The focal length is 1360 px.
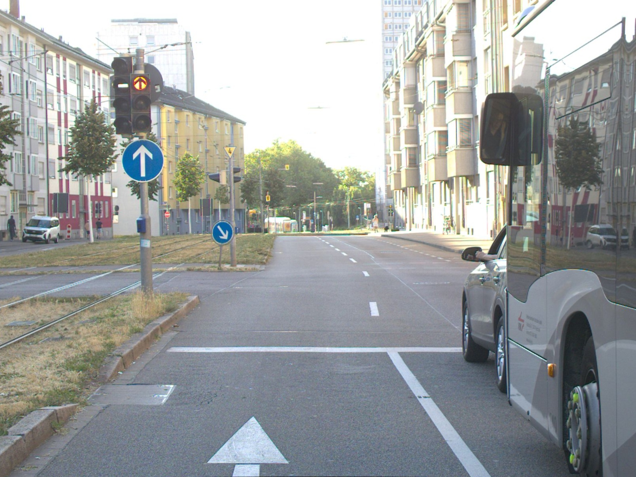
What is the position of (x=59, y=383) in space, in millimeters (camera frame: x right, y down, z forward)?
(-2336, 1298, 12273)

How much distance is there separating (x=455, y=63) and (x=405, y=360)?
202ft

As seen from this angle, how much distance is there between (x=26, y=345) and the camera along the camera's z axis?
15.6 m

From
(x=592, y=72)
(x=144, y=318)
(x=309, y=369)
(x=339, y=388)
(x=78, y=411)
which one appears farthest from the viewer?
(x=144, y=318)

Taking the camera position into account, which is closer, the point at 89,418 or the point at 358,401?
the point at 89,418

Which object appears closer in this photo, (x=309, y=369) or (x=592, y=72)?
(x=592, y=72)

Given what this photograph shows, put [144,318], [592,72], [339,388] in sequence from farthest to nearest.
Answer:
[144,318], [339,388], [592,72]

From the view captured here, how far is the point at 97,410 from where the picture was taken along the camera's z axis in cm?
1087

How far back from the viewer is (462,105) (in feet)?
219

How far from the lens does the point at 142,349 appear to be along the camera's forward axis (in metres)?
14.5

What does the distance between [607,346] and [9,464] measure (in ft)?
11.4

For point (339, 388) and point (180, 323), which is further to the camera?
point (180, 323)

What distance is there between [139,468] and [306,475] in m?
1.07

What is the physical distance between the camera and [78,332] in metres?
17.3

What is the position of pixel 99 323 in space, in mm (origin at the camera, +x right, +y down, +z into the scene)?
(-2964, 1143, 18420)

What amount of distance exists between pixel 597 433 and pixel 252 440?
11.1 ft

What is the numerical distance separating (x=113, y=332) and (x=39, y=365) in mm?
3158

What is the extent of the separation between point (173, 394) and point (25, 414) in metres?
2.29

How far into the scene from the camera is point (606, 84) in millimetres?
6482

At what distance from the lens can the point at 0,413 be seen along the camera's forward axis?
9.98 m

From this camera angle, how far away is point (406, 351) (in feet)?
50.7

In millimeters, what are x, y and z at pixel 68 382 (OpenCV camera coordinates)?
(-2260, 1302, 12328)

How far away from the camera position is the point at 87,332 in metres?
17.1
